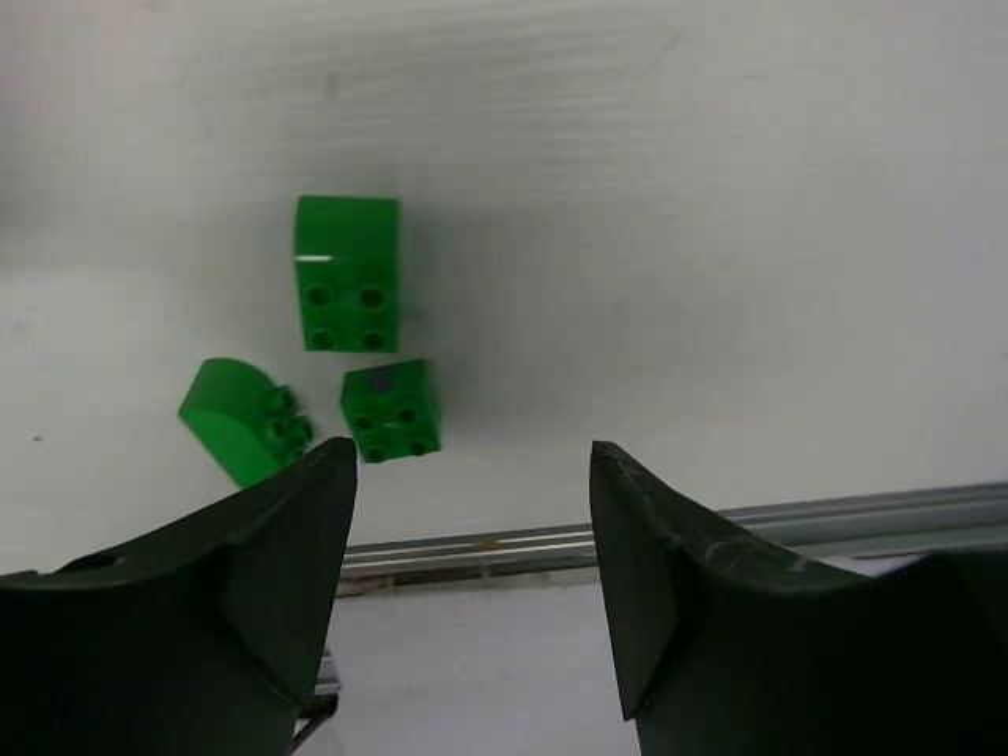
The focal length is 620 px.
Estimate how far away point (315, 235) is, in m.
0.188
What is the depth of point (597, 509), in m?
0.137
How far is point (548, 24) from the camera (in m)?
0.173
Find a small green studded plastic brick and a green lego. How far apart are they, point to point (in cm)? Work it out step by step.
Small green studded plastic brick: at (389, 402), depth ≈ 22.5 cm
Green lego: at (344, 235), depth ≈ 19.0 cm
Difference across the image ≈ 5.3 cm
Depth difference = 22.5 − 19.0 = 3.5 cm
Straight-line distance = √(difference across the image² + depth difference²) = √(5.3² + 3.5²) = 6.4 cm
